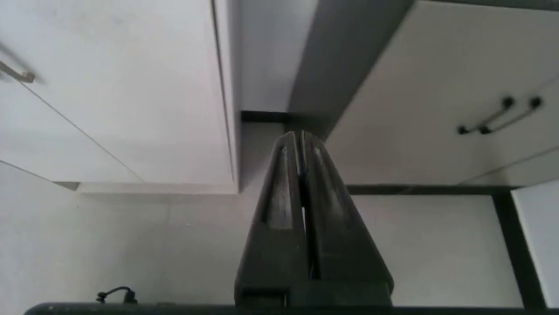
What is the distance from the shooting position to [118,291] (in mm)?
826

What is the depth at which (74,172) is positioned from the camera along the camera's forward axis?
2.425 ft

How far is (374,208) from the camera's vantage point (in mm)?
967

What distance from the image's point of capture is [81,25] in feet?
1.03

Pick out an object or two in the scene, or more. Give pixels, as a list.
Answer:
- floor [175,245]

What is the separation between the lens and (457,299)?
35.65 inches
